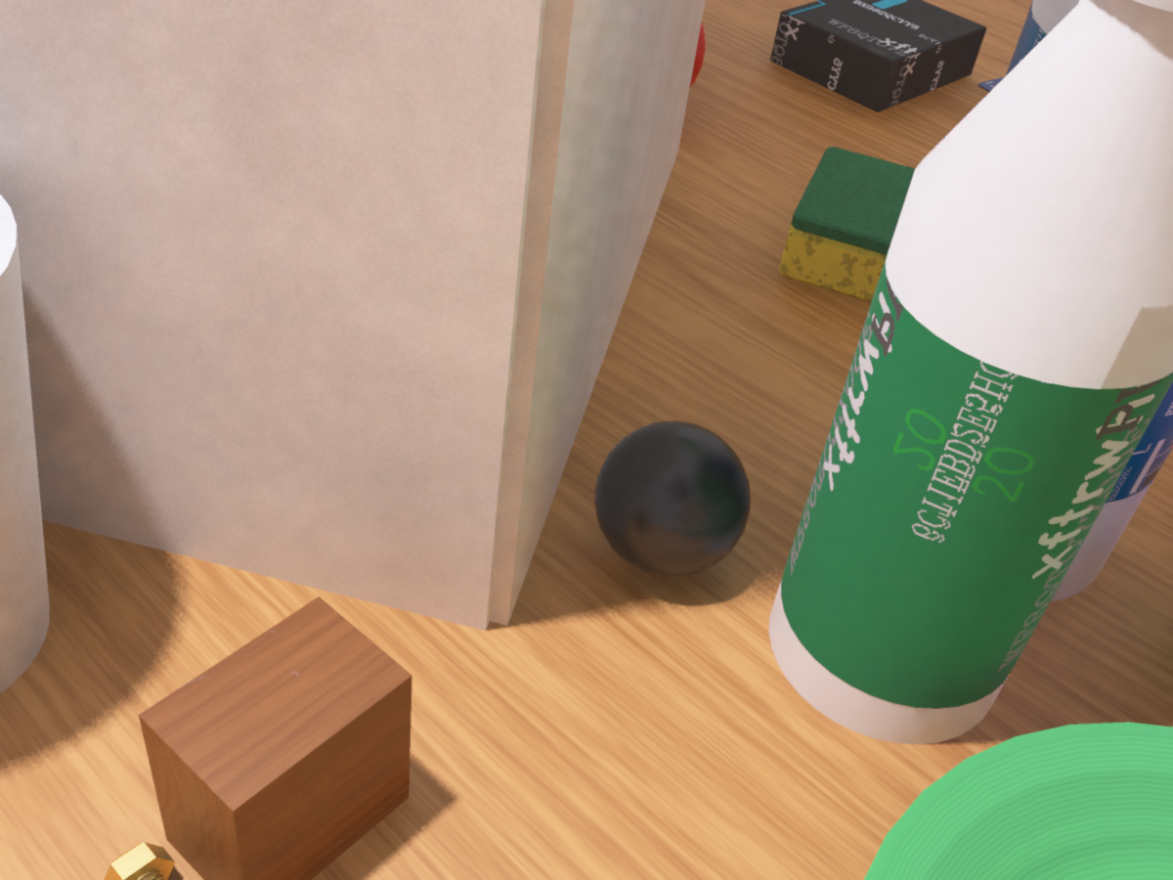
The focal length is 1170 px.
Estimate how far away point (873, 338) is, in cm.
25.0
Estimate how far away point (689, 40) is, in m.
0.45
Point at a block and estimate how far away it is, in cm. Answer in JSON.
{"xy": [282, 750], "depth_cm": 22.3}
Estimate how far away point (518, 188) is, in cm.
22.4
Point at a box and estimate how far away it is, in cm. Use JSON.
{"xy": [877, 48], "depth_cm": 57.6}
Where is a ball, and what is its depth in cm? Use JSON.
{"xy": [673, 499], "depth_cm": 30.2}
